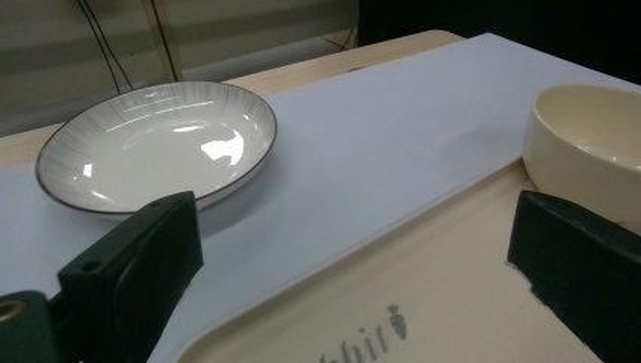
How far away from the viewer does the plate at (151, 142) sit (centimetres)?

29.9 centimetres

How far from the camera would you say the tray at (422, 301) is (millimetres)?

195 millimetres

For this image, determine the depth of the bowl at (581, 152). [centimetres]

20.1 centimetres

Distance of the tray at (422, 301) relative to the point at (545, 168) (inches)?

5.2 inches

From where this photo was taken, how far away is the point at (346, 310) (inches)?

7.5 inches

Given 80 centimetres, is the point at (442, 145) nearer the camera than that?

Yes

